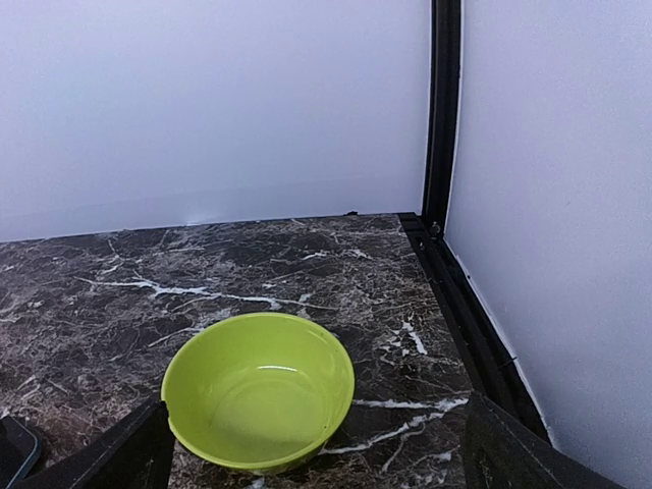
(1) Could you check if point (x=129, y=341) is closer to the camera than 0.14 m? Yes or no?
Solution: no
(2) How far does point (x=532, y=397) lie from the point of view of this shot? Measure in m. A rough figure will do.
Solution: 0.25 m
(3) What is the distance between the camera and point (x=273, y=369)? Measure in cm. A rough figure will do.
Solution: 24 cm
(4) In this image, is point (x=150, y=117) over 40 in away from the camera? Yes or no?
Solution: no
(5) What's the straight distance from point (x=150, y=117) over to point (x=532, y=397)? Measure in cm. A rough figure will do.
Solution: 55 cm
